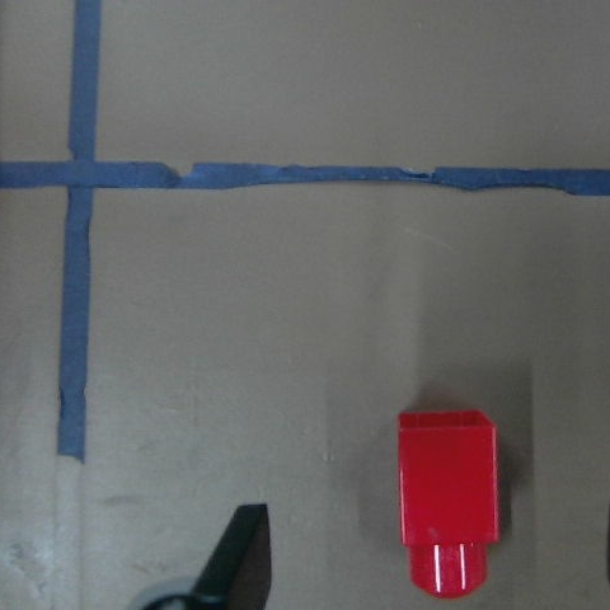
<question>Tell me the gap between the fingertips and the red block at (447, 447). Give it in meters.</question>
<answer>approximately 0.030 metres</answer>
